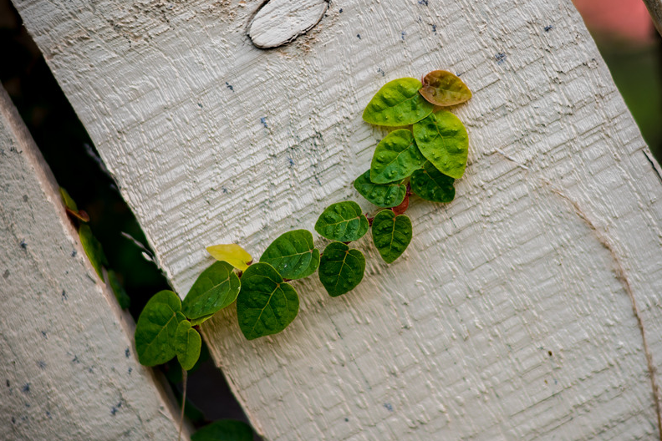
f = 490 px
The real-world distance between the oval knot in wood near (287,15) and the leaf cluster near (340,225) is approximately 62 millimeters.
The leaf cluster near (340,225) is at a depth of 134 millimeters.
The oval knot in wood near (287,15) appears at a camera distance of 140 millimeters.
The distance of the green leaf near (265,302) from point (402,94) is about 69 millimeters.
